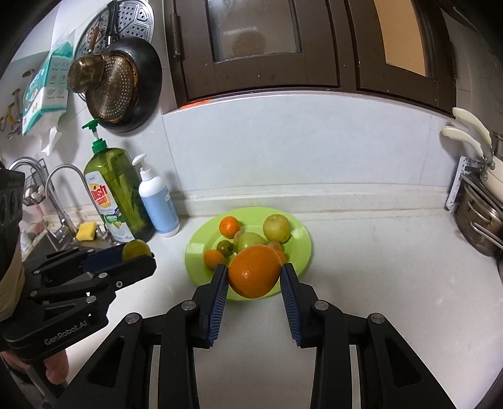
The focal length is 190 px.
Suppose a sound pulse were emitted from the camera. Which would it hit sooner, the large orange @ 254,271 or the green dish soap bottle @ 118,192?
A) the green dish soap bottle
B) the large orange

B) the large orange

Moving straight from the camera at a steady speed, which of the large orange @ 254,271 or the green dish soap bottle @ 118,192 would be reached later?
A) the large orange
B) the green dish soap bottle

B) the green dish soap bottle

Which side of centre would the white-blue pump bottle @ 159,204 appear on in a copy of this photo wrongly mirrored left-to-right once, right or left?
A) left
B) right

B) right

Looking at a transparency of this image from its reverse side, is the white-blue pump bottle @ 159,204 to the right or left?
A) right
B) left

A) right

